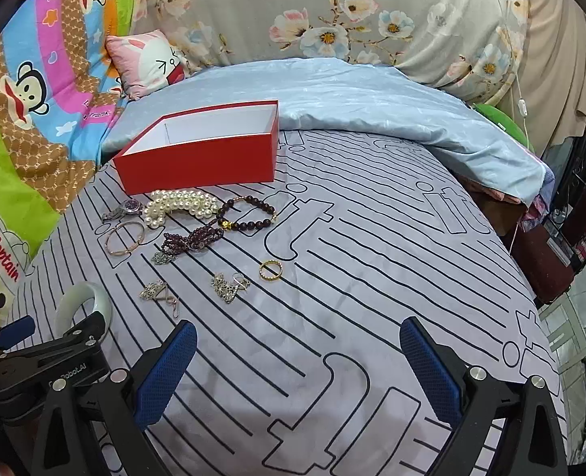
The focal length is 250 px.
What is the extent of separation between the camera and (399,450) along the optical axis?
10.6 cm

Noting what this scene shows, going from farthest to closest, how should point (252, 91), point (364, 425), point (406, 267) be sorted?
point (252, 91) → point (406, 267) → point (364, 425)

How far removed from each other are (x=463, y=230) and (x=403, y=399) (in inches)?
8.24

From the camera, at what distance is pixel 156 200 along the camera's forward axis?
253 millimetres

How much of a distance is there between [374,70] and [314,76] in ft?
1.169

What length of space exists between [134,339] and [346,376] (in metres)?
0.172

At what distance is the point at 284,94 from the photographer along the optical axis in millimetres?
549

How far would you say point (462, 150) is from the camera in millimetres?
417

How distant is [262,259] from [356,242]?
0.300 feet

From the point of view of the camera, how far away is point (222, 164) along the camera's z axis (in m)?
0.292

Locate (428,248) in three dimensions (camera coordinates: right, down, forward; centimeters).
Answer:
(13.8, 0.9, 22.9)

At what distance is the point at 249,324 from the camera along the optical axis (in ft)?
0.595

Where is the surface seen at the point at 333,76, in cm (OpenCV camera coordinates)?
(14.3, -59.5, 76.9)

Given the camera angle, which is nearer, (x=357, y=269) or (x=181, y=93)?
(x=357, y=269)

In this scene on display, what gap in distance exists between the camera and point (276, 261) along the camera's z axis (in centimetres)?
22.2

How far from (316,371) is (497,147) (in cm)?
62.7

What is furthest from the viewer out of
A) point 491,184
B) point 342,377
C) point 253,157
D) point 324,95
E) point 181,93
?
point 181,93

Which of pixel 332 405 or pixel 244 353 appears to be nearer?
pixel 332 405

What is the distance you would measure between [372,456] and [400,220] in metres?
0.230

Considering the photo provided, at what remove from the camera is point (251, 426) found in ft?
0.412

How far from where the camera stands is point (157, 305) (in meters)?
0.191

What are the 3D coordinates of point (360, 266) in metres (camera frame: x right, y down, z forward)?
(0.060, 0.025, 0.217)

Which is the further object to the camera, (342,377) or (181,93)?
(181,93)
